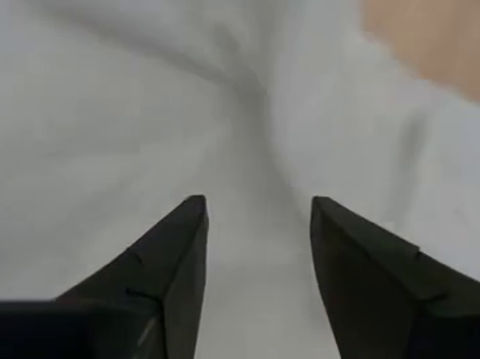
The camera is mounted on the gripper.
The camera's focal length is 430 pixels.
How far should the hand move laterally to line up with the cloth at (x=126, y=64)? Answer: With respect to the gripper tips, the lateral displacement of the cloth at (x=126, y=64) is 0.059 meters left.
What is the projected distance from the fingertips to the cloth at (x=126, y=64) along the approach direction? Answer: To be level with the cloth at (x=126, y=64), the gripper must still advance 0.107 meters.
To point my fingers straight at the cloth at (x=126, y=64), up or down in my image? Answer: In the gripper's camera frame, the direction toward the cloth at (x=126, y=64) is up.
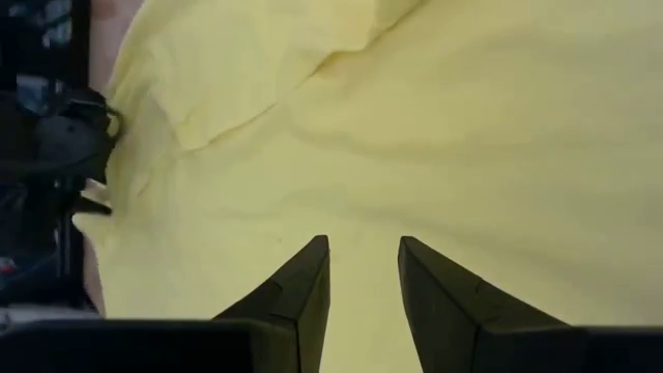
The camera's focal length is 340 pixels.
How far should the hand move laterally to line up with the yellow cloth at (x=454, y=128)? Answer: With respect to the gripper tips, the lateral displacement of the yellow cloth at (x=454, y=128) is 0.045 meters right.
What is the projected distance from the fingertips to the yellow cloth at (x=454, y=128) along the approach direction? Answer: To be level with the yellow cloth at (x=454, y=128), the gripper must still advance 0.059 meters.
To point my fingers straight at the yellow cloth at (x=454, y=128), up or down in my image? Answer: In the gripper's camera frame, the direction toward the yellow cloth at (x=454, y=128) is up.
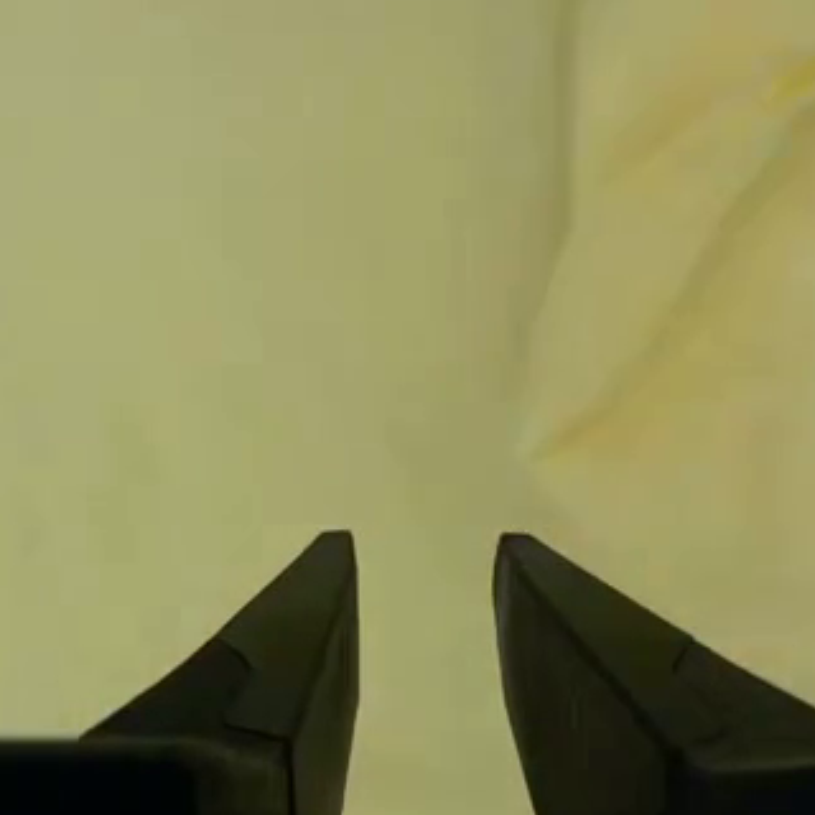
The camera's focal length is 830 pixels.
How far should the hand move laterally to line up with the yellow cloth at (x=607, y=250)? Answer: With respect to the gripper tips, the lateral displacement of the yellow cloth at (x=607, y=250) is 0.040 meters right.
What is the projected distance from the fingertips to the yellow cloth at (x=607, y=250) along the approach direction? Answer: To be level with the yellow cloth at (x=607, y=250), the gripper must still advance 0.069 meters.
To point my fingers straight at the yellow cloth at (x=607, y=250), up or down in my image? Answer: In the gripper's camera frame, the direction toward the yellow cloth at (x=607, y=250) is up.
